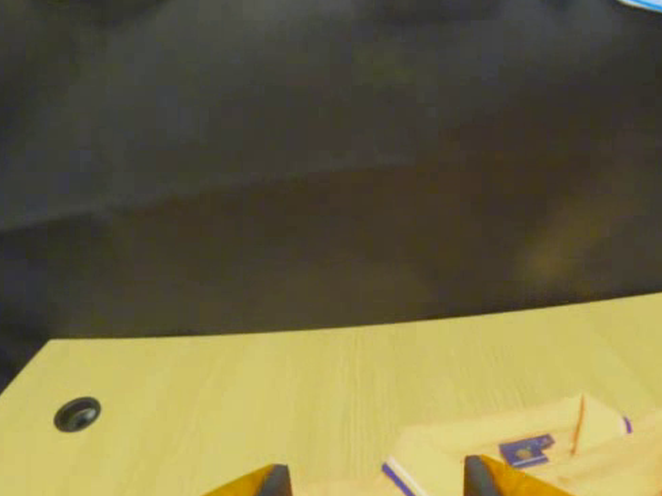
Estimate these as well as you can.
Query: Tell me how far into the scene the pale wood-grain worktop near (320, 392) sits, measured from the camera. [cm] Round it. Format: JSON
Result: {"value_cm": 33}
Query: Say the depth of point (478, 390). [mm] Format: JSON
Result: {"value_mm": 304}
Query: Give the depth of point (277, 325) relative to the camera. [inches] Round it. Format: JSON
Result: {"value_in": 19}
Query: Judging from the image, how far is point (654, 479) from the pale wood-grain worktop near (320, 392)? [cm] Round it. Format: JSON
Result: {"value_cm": 26}
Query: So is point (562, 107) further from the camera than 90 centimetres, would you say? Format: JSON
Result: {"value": false}
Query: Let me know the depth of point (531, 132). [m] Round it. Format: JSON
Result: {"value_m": 0.38}
